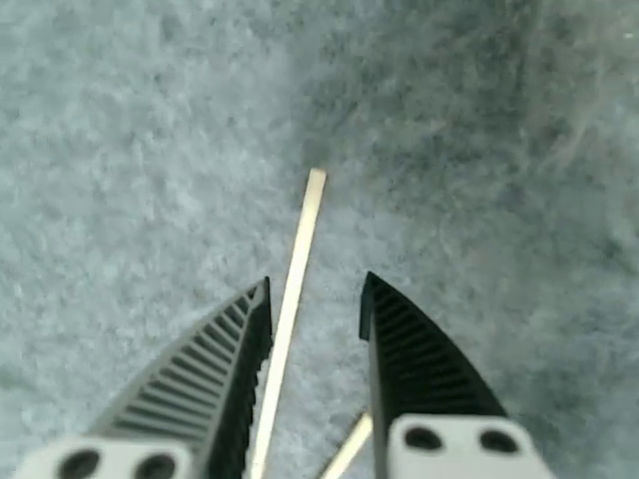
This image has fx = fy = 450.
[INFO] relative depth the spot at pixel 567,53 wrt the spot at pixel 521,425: -3.9 cm
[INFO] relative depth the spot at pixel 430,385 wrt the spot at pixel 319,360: -8.7 cm
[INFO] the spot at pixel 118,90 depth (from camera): 14.9 cm
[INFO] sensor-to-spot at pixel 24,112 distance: 15.2 cm
